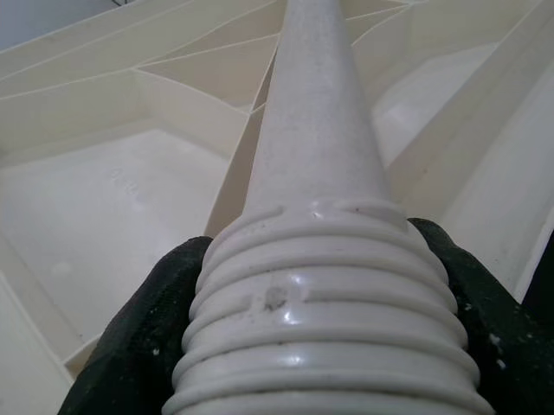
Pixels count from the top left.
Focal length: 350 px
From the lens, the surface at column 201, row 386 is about 5.4 centimeters away.
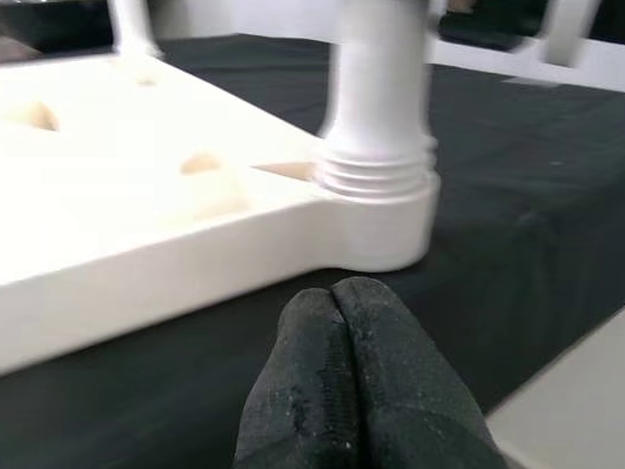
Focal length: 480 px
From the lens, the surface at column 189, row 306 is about 19.9 centimeters away.
